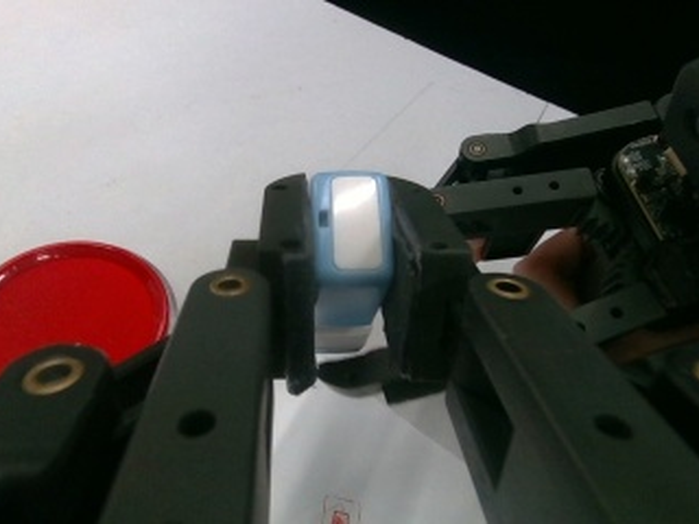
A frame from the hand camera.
Q1. Find which of point column 424, row 81 and point column 164, row 328 lies farther from the camera.
A1. point column 424, row 81

Q2. Can you tell if point column 492, row 232 is closer to the camera than point column 285, row 212?
A2. no

Q3. Is the camera more than 0.38 m away from point column 202, row 212?
A3. no

Q4. Is it point column 108, row 453 or point column 195, row 197 that's farther from the camera?
A4. point column 195, row 197

Q5. Based on this photo, what's the distance between point column 285, row 212 and point column 108, row 453 in metres?
A5. 0.054 m

